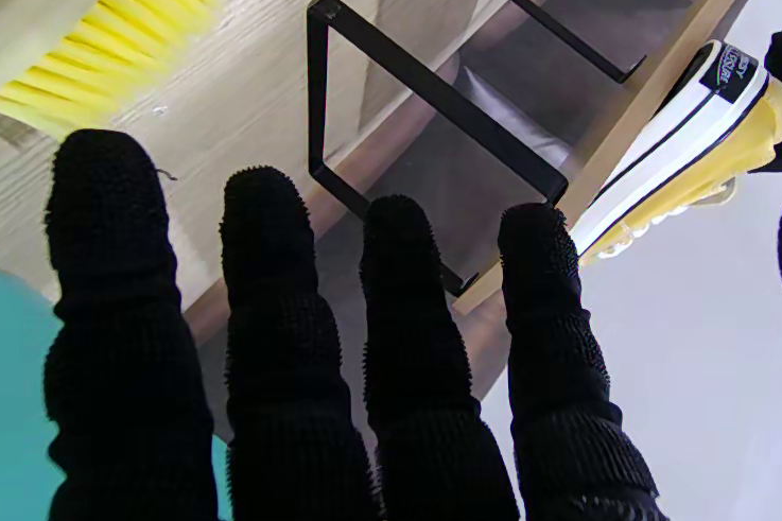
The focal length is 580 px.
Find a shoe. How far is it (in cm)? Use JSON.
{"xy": [733, 113], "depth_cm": 29.1}
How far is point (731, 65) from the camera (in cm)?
29.2
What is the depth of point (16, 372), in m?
0.165
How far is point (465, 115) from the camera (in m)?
0.275
